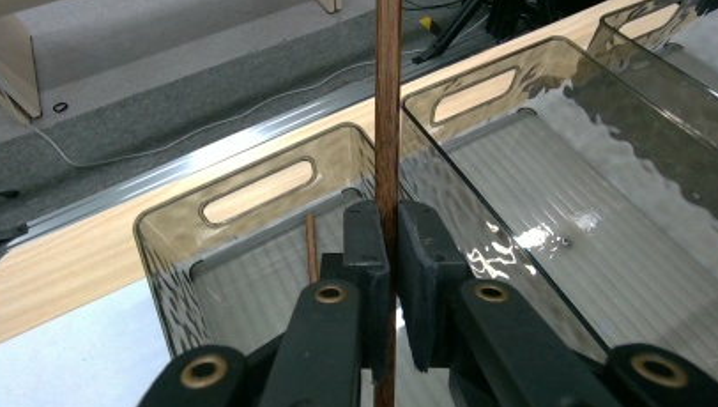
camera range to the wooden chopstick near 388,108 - 9.3 centimetres
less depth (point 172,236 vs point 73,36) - Point 172,236
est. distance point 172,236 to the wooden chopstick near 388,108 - 21.7 centimetres
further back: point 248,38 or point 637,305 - Point 248,38
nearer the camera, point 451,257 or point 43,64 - Point 451,257
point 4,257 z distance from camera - 32.6 centimetres
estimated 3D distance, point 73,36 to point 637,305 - 214.2 centimetres
